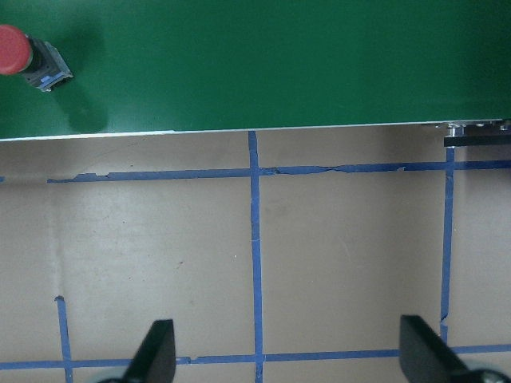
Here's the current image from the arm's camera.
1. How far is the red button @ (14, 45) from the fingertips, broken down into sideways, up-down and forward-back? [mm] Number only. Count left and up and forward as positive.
(+203, +157, +147)
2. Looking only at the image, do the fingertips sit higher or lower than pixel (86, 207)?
lower
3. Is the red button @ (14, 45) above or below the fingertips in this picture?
above
